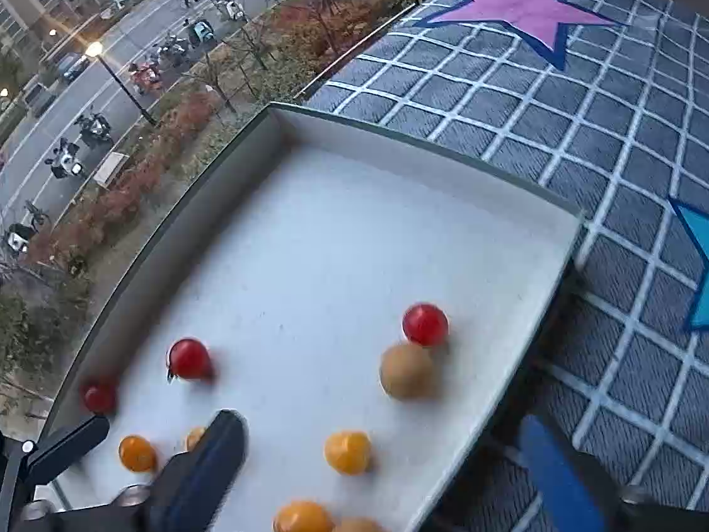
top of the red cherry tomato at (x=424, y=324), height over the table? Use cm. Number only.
1.9
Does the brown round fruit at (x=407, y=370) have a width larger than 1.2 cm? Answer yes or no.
Yes.
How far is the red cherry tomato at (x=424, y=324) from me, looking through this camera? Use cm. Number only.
16.9
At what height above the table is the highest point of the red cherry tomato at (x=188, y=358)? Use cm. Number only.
2.5
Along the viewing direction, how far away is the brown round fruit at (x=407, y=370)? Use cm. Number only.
16.0
